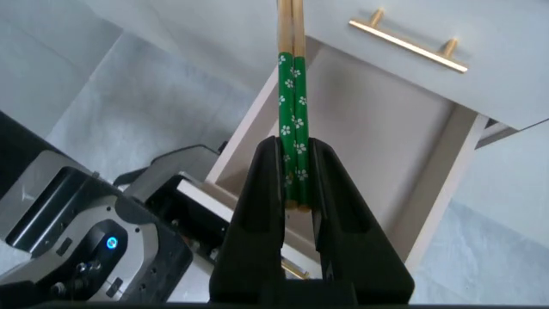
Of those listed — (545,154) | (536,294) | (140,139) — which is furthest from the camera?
(140,139)

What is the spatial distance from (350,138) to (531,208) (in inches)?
19.64

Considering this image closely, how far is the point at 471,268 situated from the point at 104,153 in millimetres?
1372

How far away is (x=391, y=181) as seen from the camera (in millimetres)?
589

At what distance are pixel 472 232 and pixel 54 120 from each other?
1559mm

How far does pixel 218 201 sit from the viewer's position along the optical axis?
44.1cm

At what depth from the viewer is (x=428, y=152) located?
0.596 metres

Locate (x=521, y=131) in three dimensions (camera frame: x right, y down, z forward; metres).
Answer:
(0.389, -0.037, 0.442)

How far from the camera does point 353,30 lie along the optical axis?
0.420 metres

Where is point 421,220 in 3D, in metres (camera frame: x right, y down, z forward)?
(0.242, 0.109, 0.463)

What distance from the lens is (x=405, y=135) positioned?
609mm

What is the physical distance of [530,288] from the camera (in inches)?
32.28

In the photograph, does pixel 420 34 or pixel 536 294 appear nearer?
pixel 420 34

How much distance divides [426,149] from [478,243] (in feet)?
1.602

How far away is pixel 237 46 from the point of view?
66.8 centimetres

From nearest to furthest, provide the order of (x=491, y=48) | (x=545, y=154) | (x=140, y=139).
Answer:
(x=491, y=48) < (x=545, y=154) < (x=140, y=139)

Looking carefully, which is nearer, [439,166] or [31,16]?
[439,166]

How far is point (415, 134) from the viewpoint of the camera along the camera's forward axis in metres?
0.608

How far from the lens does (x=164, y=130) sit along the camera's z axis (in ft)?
3.650

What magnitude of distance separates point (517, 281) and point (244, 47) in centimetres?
101.7

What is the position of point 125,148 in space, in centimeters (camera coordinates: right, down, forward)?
(-60.4, -2.4, 113.1)

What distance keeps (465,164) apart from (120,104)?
3.946ft

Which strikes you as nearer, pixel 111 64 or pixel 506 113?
pixel 506 113
